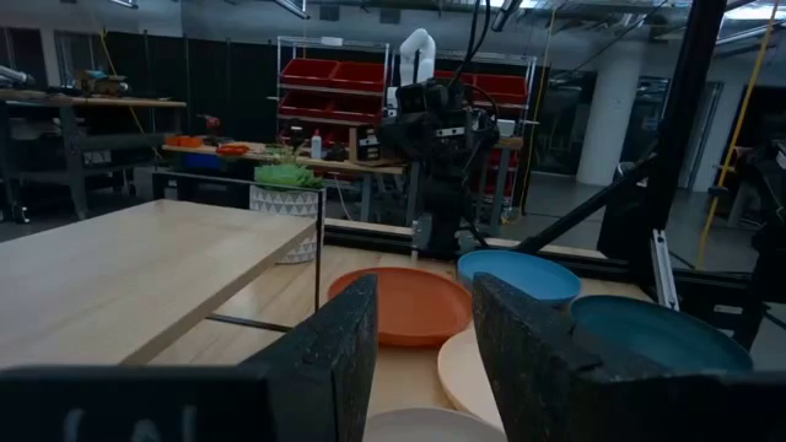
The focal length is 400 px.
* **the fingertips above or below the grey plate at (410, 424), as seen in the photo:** above
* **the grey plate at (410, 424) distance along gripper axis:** 0.172 metres
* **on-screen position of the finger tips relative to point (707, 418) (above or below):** above
